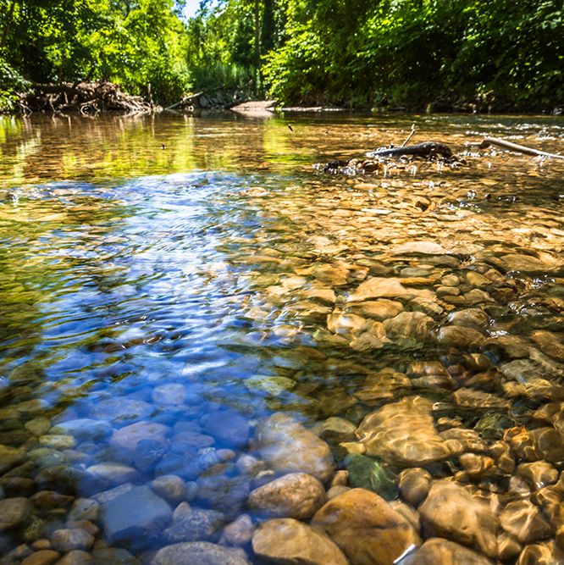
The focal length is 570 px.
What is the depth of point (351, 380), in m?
1.62
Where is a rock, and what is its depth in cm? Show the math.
Position in the image: (403, 434)
Opposite edges: (359, 426), (444, 443)
Span in pixels = sqrt((444 - 359)^2 + (443 - 426)^2) = 87 px
Actual span ≈ 22.4 cm
Depth = focal length * actual span / span in pixels = 570 * 22.4 / 87 = 146.8 cm
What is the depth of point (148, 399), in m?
1.56
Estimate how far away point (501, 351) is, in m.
1.68
